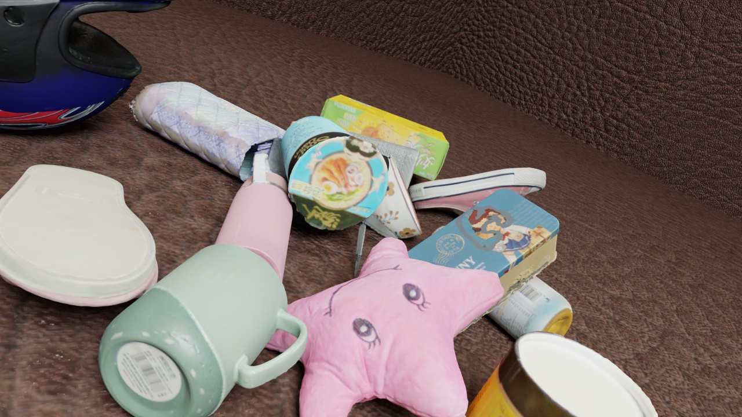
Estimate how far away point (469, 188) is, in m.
0.812
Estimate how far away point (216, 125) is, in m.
0.705
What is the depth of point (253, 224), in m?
0.490
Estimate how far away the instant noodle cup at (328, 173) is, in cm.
60.9
